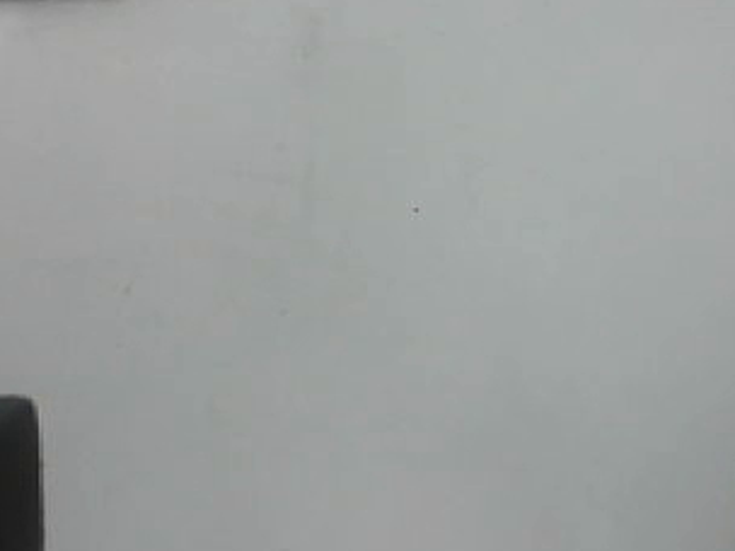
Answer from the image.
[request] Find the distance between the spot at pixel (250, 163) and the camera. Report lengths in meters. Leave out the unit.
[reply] 0.46
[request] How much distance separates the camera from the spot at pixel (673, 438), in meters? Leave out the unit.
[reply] 0.38
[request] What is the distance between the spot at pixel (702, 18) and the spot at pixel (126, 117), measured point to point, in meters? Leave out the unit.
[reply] 0.24
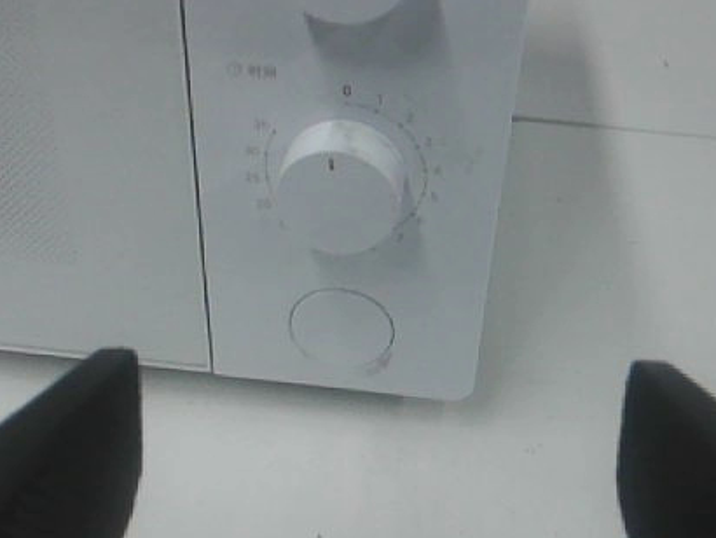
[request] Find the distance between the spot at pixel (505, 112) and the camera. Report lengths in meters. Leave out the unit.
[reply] 0.24
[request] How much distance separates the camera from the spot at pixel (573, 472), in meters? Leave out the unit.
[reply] 0.30
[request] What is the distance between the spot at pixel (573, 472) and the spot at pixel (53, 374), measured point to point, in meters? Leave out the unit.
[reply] 0.19
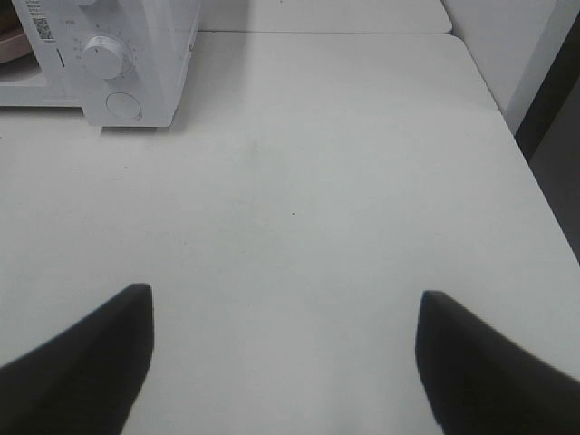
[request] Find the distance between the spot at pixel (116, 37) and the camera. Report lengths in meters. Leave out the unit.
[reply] 0.43
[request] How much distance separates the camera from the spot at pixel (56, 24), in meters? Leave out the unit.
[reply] 0.42
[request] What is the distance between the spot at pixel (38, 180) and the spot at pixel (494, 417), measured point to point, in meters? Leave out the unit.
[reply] 0.49
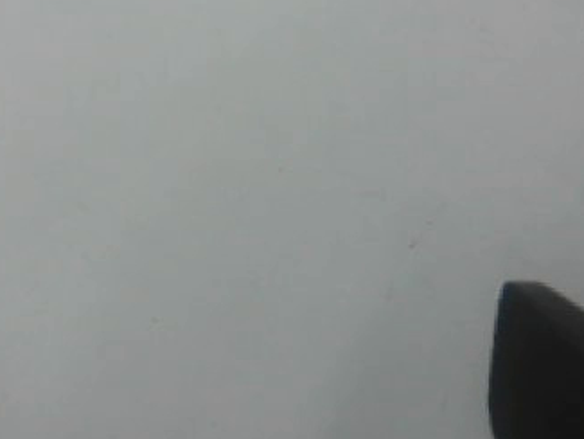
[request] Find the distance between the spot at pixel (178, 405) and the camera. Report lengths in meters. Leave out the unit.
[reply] 0.34
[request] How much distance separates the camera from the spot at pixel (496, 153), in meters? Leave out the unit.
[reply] 0.37
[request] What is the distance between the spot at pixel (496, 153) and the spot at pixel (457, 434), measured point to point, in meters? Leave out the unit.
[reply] 0.11
